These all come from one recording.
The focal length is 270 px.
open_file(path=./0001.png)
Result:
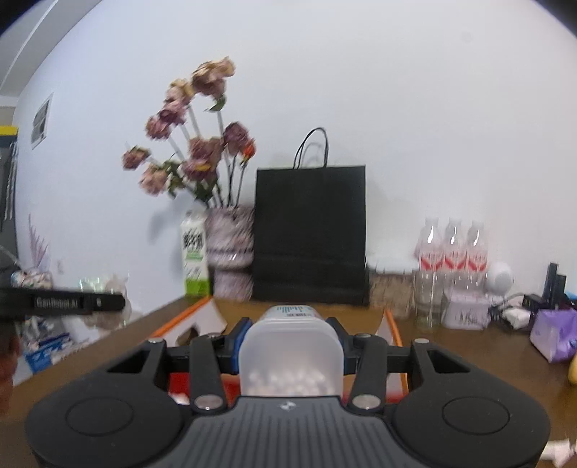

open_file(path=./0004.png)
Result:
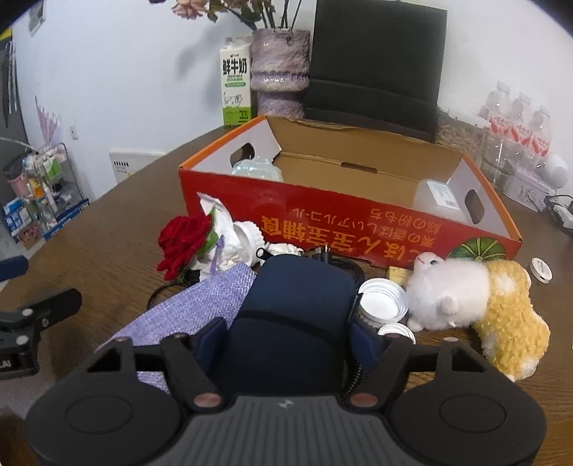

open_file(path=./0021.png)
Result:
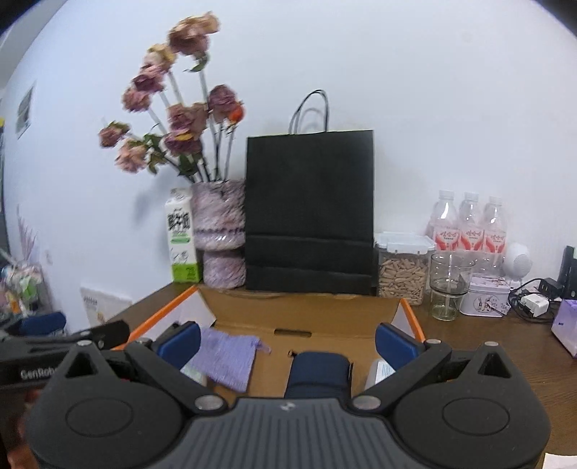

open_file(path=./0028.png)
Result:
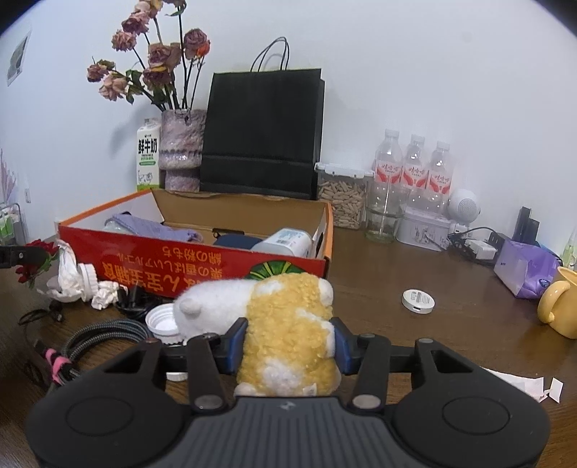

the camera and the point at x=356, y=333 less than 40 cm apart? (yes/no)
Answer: yes
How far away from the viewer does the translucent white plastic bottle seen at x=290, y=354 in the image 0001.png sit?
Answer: Its depth is about 8.1 cm.
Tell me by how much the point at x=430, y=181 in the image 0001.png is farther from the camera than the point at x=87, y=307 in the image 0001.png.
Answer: 43.4 cm farther.
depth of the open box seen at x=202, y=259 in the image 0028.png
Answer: That's 22.8 cm.
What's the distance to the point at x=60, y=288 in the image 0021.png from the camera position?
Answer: 112.1 cm from the camera.
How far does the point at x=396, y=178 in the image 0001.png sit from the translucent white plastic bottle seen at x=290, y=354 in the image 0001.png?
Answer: 63.0 cm or so.
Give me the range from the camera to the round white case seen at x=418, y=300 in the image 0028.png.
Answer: Looks like 29.0 cm.
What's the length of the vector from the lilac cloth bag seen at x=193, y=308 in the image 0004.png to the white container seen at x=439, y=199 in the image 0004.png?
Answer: About 22.7 cm apart.
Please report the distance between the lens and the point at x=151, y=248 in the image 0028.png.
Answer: 23.1 cm.
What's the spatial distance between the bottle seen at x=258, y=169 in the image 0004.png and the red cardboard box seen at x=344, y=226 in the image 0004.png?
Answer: Estimated: 11.1 cm.
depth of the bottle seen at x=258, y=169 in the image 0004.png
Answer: Looks like 26.5 cm.
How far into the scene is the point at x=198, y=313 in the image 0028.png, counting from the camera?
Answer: The point at x=198, y=313 in the image 0028.png sits about 15.7 cm away.
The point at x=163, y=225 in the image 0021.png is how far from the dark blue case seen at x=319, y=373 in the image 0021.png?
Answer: Roughly 67.6 cm in a straight line.
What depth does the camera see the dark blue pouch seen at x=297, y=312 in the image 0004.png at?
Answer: Close to 13.7 cm.
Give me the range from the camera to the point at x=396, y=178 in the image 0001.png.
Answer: Roughly 60.4 cm.
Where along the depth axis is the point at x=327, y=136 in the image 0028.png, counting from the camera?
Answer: Looks like 59.4 cm.
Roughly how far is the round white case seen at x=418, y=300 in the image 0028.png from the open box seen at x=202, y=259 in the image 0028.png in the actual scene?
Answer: Looks like 24.2 cm.
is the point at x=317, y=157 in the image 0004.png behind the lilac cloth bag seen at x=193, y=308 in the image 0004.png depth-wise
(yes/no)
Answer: yes
